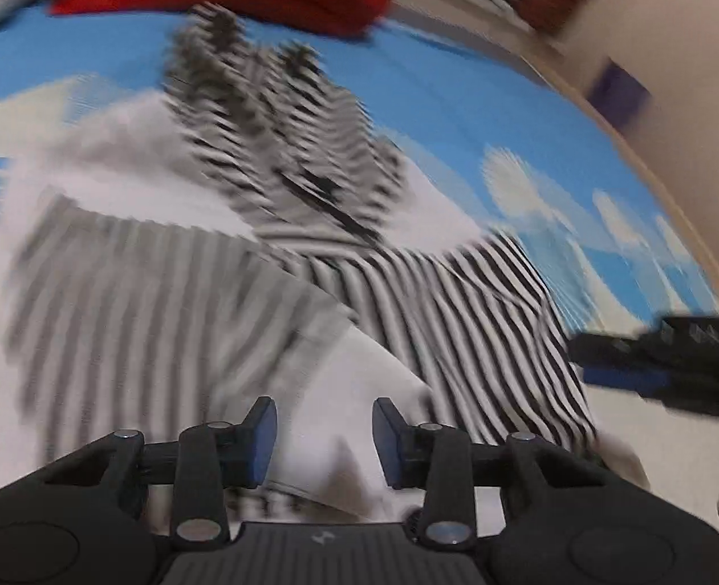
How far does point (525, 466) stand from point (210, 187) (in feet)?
0.976

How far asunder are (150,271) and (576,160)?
853mm

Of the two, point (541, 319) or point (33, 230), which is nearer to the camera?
point (33, 230)

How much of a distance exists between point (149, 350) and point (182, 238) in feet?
0.291

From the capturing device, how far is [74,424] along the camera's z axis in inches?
6.80

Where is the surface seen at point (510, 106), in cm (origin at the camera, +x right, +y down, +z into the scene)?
(32.4, -39.3, 80.0)

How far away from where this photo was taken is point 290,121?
1.282 feet

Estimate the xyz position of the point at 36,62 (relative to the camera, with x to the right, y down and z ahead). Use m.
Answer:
(-0.369, -0.276, 0.331)

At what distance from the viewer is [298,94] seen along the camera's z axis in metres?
0.401

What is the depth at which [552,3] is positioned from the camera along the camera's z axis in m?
1.151

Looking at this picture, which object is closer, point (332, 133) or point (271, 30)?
point (332, 133)

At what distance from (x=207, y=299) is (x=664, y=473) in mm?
478

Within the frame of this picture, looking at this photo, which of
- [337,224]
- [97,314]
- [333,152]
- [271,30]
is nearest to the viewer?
[97,314]

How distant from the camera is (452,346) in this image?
31.3cm

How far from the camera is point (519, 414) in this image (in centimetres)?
29.7

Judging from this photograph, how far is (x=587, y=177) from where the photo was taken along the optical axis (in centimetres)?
75.4

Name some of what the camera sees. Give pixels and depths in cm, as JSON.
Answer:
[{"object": "small black-and-white striped garment", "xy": [235, 288], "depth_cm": 26.4}]

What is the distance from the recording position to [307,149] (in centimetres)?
38.6
